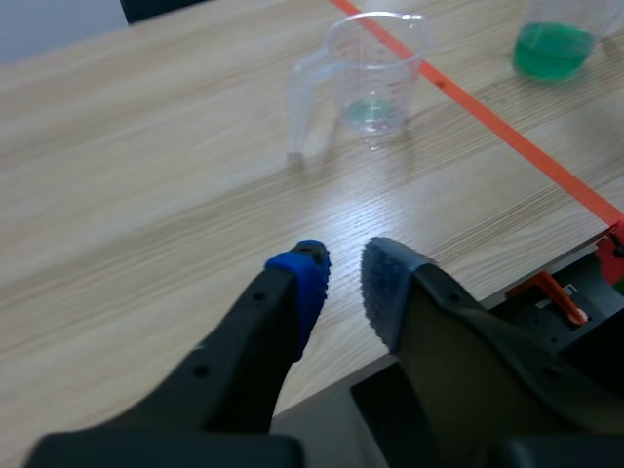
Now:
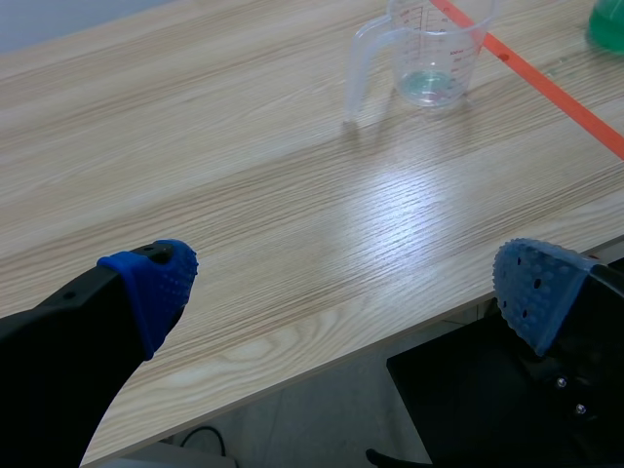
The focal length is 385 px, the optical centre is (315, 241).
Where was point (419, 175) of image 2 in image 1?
[366, 206]
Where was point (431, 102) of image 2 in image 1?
[374, 131]
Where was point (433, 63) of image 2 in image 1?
[373, 92]
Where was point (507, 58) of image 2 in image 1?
[443, 85]
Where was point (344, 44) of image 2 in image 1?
[286, 73]
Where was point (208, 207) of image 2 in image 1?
[150, 250]
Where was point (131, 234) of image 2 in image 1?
[66, 285]
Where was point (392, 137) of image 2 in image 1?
[337, 168]
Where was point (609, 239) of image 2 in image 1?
[549, 260]
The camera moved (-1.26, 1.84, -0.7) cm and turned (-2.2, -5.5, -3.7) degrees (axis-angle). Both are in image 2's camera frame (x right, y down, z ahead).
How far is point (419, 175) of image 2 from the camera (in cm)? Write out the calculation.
Same point in image 1: (366, 206)
Lens distortion: small
Without the rotation = (366, 206) rotated by (2.2, 5.5, 3.7) degrees = (407, 195)
Shift in y = 195 - 175 = 20 px
Pixels from centre = 195 - 241 = -46 px
Depth = (focal length × move down - pixels from centre × move ahead) / shift = (385 × 1.84 - (-46) × (-0.7)) / 20 = (708.4 - 32.2) / 20 = 676.2 / 20 = 33.8 cm
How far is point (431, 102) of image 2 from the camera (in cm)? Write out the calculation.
Same point in image 1: (374, 131)
Lens distortion: small
Without the rotation = (374, 131) rotated by (2.2, 5.5, 3.7) degrees = (421, 118)
Shift in y = 118 - 102 = 16 px
Pixels from centre = 118 - 241 = -123 px
Depth = (focal length × move down - pixels from centre × move ahead) / shift = (385 × 1.84 - (-123) × (-0.7)) / 16 = (708.4 - 86.1) / 16 = 622.3 / 16 = 38.9 cm
